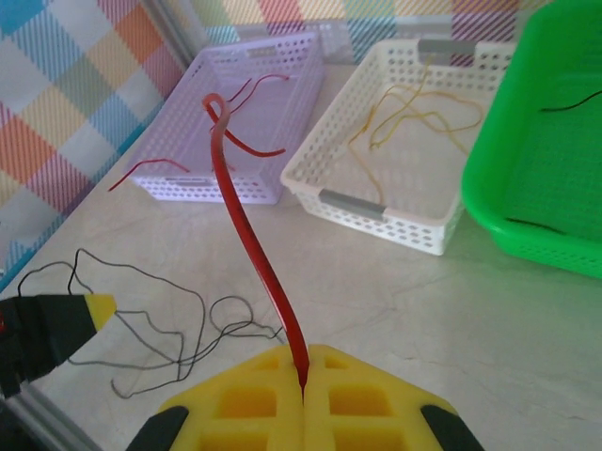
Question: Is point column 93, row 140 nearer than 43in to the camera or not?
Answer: Yes.

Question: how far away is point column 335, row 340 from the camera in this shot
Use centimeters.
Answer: The camera is 40.8cm from point column 335, row 340.

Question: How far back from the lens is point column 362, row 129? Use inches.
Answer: Estimated at 22.5in.

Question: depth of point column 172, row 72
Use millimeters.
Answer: About 884mm from the camera.

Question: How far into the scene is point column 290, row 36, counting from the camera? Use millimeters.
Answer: Around 653mm.

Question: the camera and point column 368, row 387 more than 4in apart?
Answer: No.

